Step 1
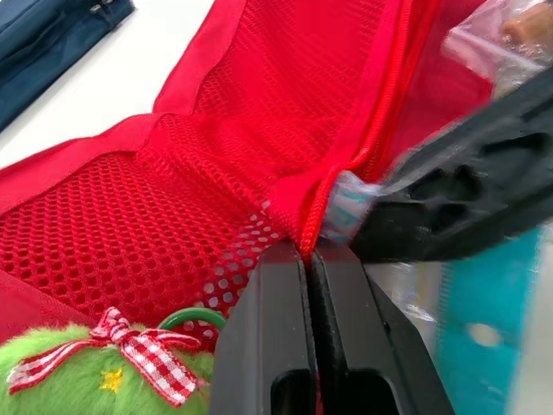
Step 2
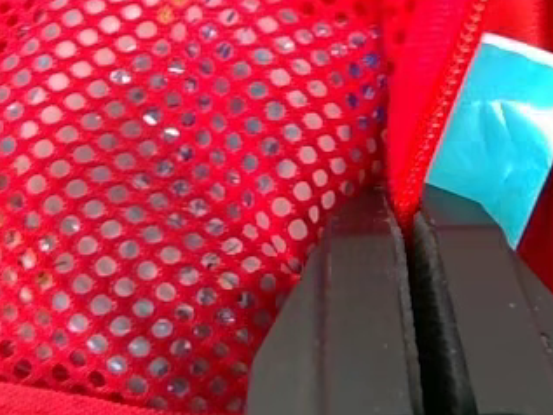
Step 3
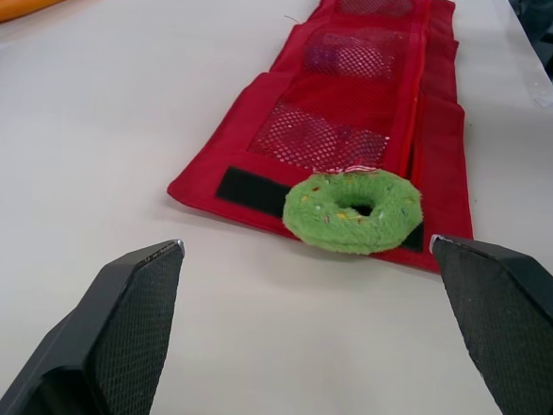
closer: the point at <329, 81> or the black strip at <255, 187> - the black strip at <255, 187>
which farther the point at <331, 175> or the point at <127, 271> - the point at <331, 175>
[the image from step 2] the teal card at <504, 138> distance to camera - 9 centimeters
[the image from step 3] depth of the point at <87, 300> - 7 centimeters
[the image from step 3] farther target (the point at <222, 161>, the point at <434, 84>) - the point at <434, 84>
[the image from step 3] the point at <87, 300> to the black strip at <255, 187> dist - 17 centimeters
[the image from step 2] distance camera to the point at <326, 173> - 9 centimeters
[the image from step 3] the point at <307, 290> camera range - 18 centimeters
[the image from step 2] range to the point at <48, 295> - 10 centimeters
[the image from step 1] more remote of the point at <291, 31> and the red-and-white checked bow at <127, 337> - the point at <291, 31>
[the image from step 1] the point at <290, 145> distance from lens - 13 centimeters
